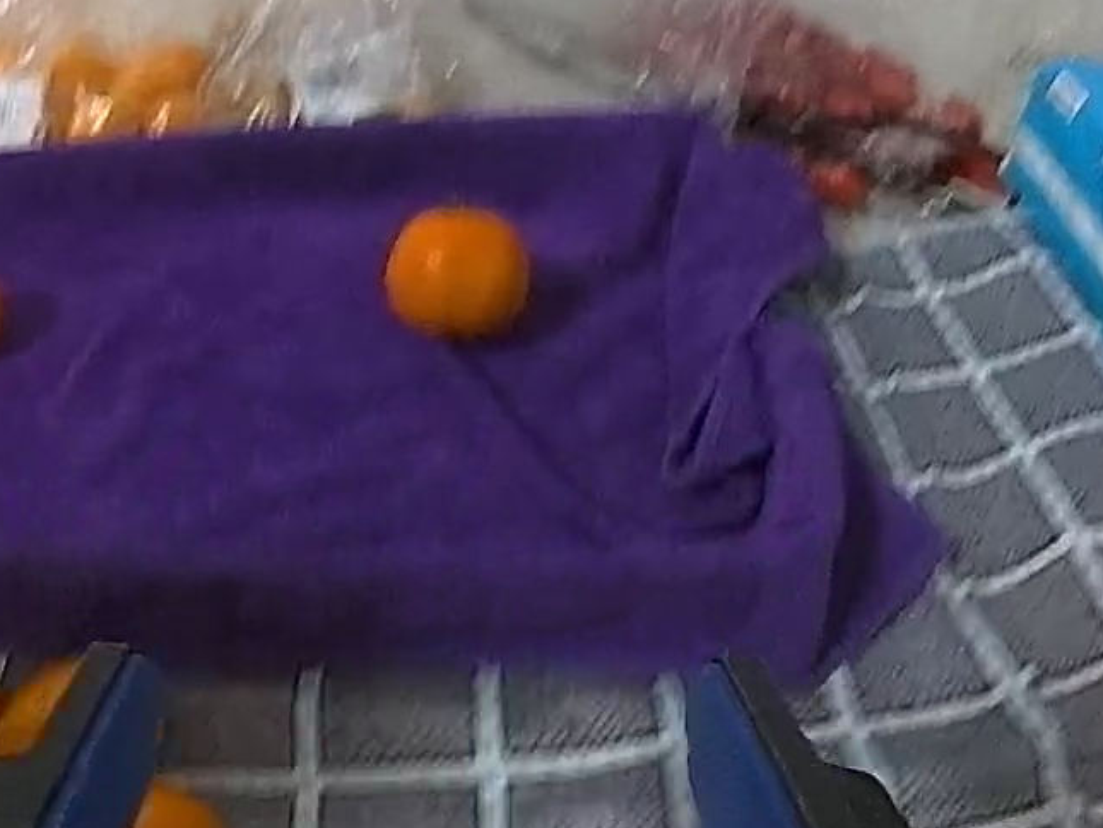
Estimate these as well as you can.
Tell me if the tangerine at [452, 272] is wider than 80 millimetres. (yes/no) no
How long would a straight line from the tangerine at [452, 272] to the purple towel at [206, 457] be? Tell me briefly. Close to 89 millimetres.
